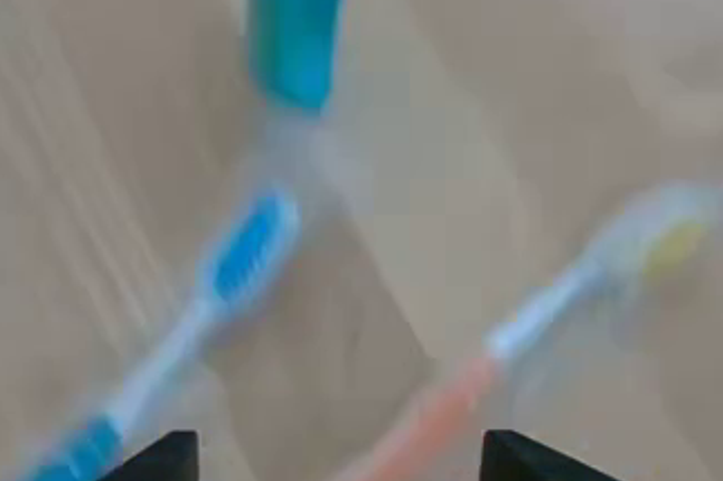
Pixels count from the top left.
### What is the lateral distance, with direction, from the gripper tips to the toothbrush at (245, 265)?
1.7 centimeters left

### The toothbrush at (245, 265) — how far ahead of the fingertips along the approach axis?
7.8 centimeters

